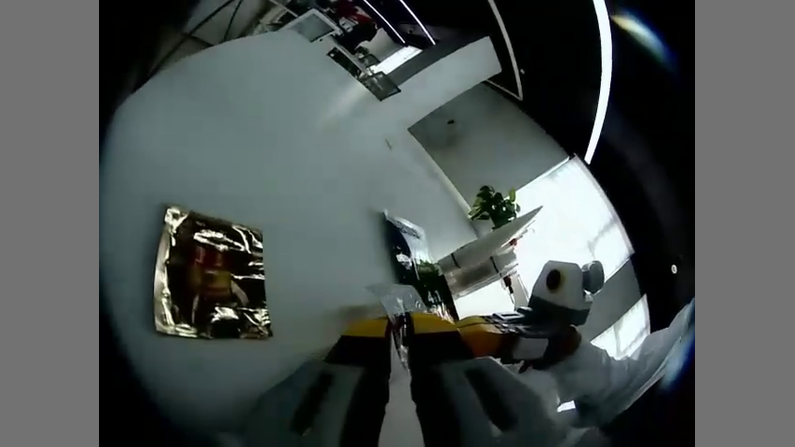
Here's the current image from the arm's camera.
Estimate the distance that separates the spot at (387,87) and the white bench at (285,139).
2.14 metres
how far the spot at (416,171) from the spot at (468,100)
3.63 metres
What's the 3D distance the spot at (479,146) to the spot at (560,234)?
1.82 metres
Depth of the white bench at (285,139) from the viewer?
0.15 metres
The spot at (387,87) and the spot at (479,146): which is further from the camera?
the spot at (479,146)
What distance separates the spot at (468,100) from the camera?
3.11 metres
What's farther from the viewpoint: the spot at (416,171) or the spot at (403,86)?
the spot at (403,86)
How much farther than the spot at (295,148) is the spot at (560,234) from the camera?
1.80 metres
